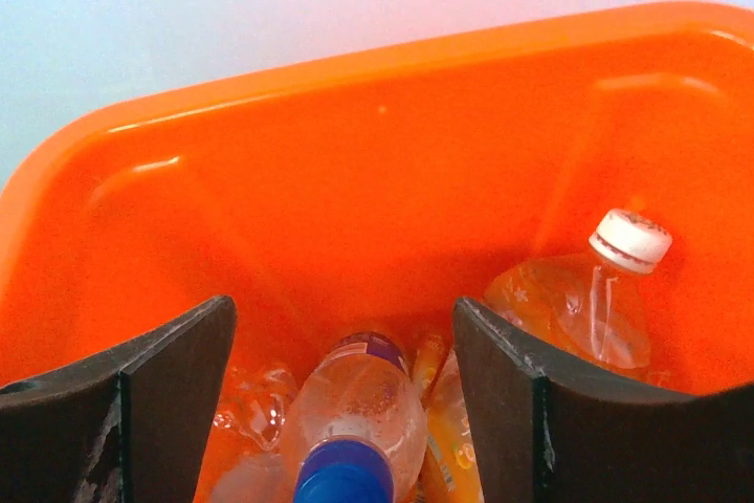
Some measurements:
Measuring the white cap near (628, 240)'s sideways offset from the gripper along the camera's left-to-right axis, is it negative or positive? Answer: positive
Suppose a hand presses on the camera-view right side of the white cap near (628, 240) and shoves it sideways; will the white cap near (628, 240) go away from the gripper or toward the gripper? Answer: toward the gripper
